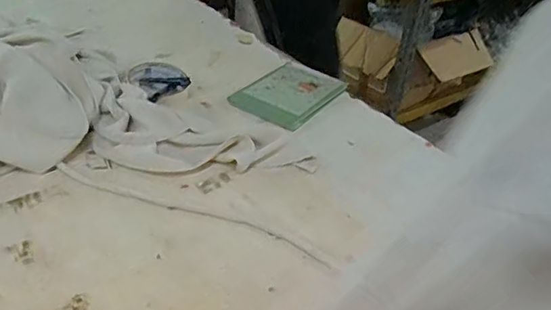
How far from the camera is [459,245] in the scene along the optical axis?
0.44 m

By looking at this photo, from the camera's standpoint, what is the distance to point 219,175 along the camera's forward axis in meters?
0.57

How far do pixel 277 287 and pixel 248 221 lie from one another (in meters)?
0.08

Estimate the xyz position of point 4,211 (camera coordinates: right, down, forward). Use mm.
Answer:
(-269, 56, 508)

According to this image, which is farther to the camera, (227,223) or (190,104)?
(190,104)

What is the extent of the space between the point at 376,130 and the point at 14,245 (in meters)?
0.43

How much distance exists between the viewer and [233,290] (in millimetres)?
448

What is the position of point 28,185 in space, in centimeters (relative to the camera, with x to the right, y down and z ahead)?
(-26.1, 3.2, 54.1)

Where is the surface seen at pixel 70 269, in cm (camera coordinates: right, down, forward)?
(-18.2, 10.2, 45.4)

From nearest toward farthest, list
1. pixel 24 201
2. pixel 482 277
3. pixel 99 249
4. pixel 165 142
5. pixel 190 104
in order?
pixel 482 277, pixel 99 249, pixel 24 201, pixel 165 142, pixel 190 104

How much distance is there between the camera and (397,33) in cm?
165.5

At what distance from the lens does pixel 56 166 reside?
22.08 inches

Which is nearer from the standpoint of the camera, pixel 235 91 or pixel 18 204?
pixel 18 204

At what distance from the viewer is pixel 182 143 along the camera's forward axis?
594 millimetres

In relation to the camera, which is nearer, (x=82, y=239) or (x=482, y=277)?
(x=482, y=277)

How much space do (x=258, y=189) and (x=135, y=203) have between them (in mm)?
130

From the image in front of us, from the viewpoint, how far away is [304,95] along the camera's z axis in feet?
2.34

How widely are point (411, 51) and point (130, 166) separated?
126.9 cm

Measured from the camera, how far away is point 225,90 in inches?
27.95

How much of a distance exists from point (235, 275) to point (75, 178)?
217 mm

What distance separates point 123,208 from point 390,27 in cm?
136.7

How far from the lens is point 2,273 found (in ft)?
1.47

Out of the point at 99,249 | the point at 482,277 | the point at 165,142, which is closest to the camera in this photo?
the point at 482,277
